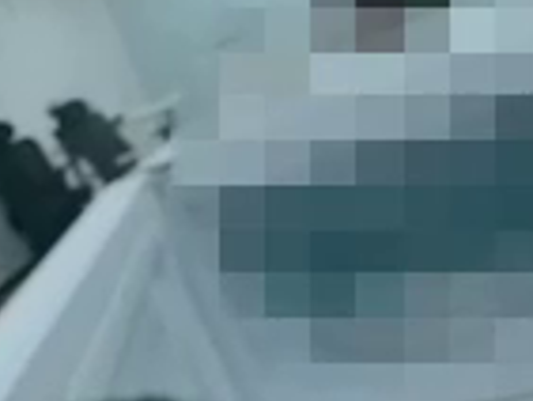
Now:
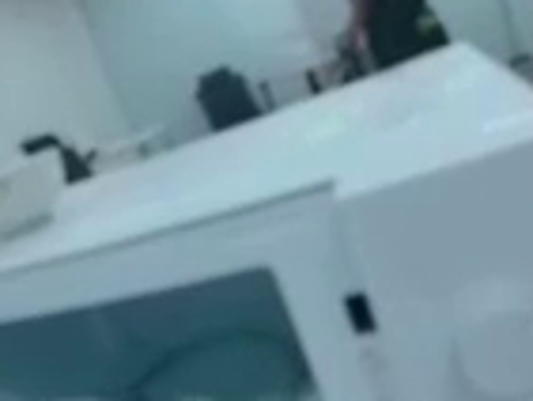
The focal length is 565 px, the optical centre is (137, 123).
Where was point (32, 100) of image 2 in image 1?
[50, 68]
